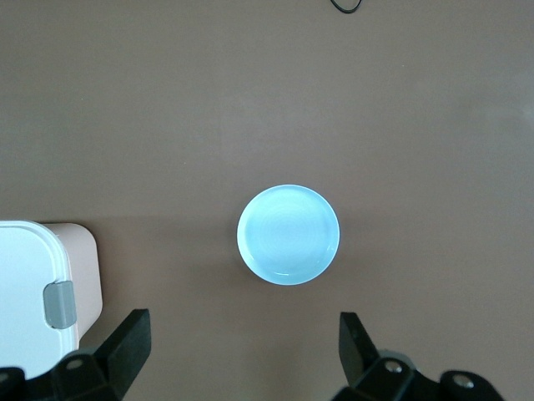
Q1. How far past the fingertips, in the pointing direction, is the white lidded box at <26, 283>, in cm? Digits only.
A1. 26.7

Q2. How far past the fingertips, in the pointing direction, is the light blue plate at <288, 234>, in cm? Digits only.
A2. 42.8

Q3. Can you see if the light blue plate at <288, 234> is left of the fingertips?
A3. no

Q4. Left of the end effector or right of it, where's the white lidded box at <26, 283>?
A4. left

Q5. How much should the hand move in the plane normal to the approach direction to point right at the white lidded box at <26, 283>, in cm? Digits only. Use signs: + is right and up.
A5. [-31.7, -8.3]

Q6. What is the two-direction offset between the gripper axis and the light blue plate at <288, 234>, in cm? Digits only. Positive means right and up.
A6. [5.0, -5.0]

